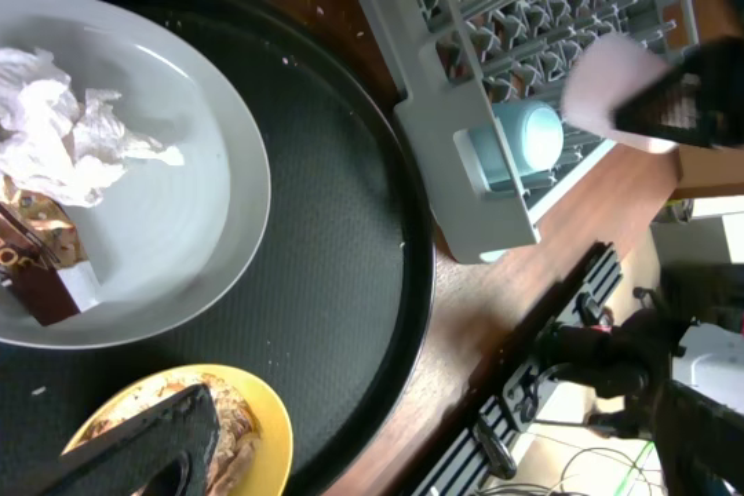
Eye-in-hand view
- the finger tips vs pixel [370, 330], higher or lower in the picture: lower
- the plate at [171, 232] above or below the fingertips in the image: above
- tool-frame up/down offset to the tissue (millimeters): 23 up
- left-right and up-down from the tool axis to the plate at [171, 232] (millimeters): 168 left / 42 down
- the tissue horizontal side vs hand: left
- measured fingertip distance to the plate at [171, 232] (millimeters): 254
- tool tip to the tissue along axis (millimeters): 148
